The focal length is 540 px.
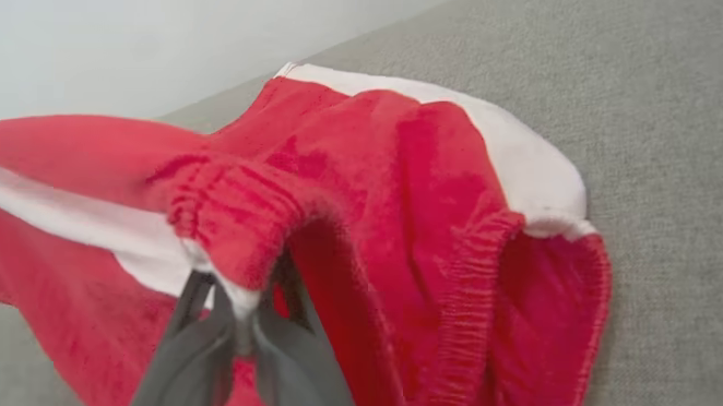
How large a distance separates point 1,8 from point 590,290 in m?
0.87

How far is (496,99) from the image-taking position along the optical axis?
286mm

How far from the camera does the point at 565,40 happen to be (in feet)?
0.97

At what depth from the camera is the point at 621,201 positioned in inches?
8.16

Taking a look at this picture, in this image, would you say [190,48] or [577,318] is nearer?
[577,318]

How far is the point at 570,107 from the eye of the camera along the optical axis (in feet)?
0.84

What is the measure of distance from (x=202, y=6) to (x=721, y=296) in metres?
0.63

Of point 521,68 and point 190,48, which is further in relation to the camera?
point 190,48

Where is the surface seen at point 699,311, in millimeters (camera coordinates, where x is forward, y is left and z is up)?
(170, -96, -32)

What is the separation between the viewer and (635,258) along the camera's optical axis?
19.0cm

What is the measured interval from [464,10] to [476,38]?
5.2 centimetres

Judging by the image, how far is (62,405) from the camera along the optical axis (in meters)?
0.28

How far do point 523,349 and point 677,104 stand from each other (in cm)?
11.8

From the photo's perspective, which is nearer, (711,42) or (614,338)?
(614,338)

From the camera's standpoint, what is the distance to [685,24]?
0.26m

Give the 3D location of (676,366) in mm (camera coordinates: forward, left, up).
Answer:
(162, -87, -46)

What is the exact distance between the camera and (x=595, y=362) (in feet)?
0.56

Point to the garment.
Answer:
(393, 239)
